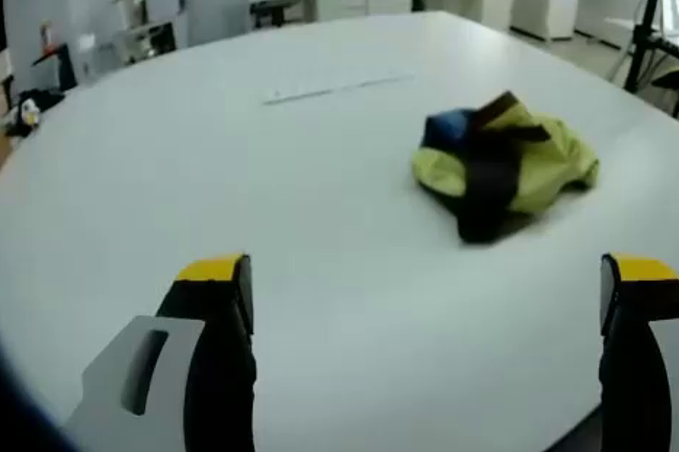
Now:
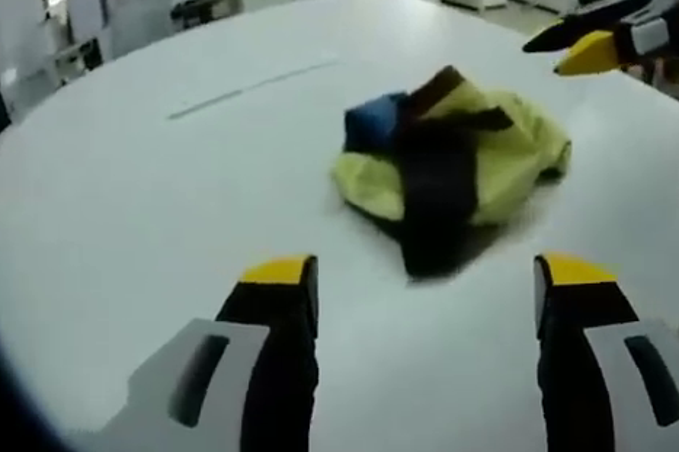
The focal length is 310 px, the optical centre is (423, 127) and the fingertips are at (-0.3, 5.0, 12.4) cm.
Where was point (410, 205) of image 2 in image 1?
[469, 187]
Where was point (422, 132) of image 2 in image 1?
[483, 138]
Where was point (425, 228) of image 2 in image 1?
[475, 208]
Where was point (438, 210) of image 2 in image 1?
[487, 194]
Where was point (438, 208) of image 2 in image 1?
[488, 193]
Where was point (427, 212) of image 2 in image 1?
[479, 195]
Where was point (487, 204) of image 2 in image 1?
[524, 195]
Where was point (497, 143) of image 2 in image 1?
[537, 151]
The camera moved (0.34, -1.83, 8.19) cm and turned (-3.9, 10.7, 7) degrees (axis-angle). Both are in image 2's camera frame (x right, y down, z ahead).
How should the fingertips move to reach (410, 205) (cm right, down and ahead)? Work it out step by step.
Match in image 1: (469, 187)
Lens distortion: small
Corrected for the turn = (469, 187) rotated by (3.9, -10.7, -7) degrees = (416, 162)
Parallax in y = 162 - 205 = -43 px
Pixels from centre = 162 - 127 = 35 px
Depth = (focal length × move down - pixels from centre × move ahead) / parallax = (310 × (-1.83) - 35 × 8.19) / (-43) = (-567.3 - 286.65) / (-43) = -853.95 / (-43) = 19.9 cm
Right of the camera ≈ -0.9 cm
Down from the camera ≈ 5.2 cm
Offset = (right, down, depth) - fingertips = (-0.9, 5.2, 19.9) - (-0.3, 5.0, 12.4) = (-0.6, 0.2, 7.5) cm
Between the fingers? no
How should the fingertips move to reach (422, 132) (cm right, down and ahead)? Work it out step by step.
Match in image 1: (483, 138)
Lens distortion: small
Corrected for the turn = (483, 138) rotated by (3.9, -10.7, -7) degrees = (424, 113)
Parallax in y = 113 - 132 = -19 px
Pixels from centre = 113 - 127 = -14 px
Depth = (focal length × move down - pixels from centre × move ahead) / parallax = (310 × (-1.83) - (-14) × 8.19) / (-19) = (-567.3 - (-114.66)) / (-19) = -452.64 / (-19) = 23.8 cm
Right of the camera = (x - centre x) × depth / focal length = (422 - 423) × 23.8 / 310 = -0.1 cm
Down from the camera = (y - centre y) × depth / focal length = (132 - 127) × 23.8 / 310 = 0.4 cm
Offset = (right, down, depth) - fingertips = (-0.1, 0.4, 23.8) - (-0.3, 5.0, 12.4) = (0.2, -4.6, 11.4) cm
Between the fingers? no
